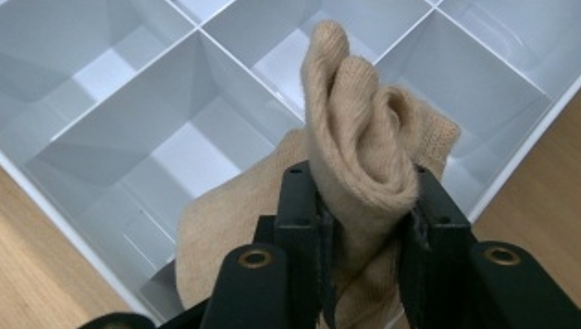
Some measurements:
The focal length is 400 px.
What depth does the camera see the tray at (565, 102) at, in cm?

12.9 centimeters.

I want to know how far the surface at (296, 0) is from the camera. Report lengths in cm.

20.5 centimeters.

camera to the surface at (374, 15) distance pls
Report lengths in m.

0.200 meters.

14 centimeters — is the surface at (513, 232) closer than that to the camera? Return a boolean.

False

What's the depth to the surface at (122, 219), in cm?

18.4 centimeters.

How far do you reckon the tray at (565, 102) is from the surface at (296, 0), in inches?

5.2 inches.

